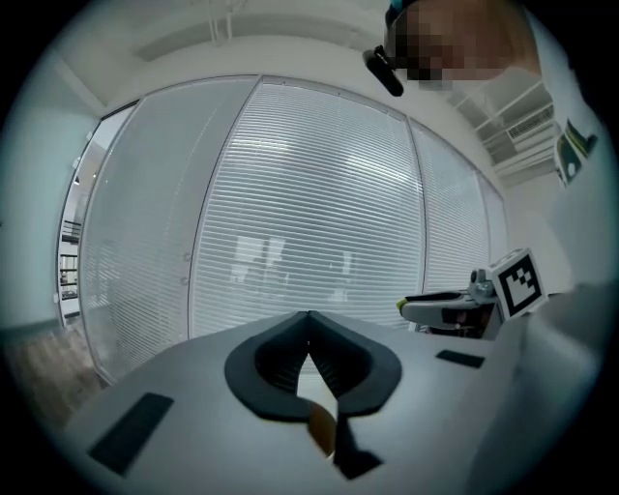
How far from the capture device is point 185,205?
474mm

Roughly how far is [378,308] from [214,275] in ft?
2.264

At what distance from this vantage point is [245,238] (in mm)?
513

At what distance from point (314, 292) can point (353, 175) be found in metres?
0.542

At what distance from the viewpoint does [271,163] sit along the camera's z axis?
0.557m

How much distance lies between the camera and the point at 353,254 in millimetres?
584

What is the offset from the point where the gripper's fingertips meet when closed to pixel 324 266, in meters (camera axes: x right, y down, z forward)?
(0.049, 0.027, 0.447)

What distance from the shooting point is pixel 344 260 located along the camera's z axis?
0.575 m

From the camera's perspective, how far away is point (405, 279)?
62.2 centimetres

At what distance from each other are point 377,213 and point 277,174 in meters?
0.472

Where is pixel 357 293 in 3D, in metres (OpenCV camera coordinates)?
(0.198, 0.199, 0.572)

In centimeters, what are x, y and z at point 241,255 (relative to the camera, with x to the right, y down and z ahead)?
(-25.0, 3.7, 50.5)

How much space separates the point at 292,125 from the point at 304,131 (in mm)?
71

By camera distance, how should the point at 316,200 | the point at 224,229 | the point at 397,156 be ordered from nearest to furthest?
the point at 224,229, the point at 316,200, the point at 397,156

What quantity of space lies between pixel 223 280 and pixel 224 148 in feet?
1.866

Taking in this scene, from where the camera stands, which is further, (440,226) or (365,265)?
(440,226)

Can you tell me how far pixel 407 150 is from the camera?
0.715m

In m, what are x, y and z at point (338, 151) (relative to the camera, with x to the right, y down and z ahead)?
(0.141, -0.454, 0.623)

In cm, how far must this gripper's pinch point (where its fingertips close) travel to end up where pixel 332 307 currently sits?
48.5

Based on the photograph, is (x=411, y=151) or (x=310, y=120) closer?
(x=310, y=120)

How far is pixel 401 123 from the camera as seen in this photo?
74.7cm

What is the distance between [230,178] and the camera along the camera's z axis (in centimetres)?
52.1

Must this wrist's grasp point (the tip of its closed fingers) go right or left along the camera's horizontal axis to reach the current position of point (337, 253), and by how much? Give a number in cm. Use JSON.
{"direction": "right", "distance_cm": 10.1}

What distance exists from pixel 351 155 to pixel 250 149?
47.0 cm

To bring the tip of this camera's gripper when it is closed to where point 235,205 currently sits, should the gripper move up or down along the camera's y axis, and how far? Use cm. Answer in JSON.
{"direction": "up", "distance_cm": 20.8}

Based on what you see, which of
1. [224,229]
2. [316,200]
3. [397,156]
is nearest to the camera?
[224,229]
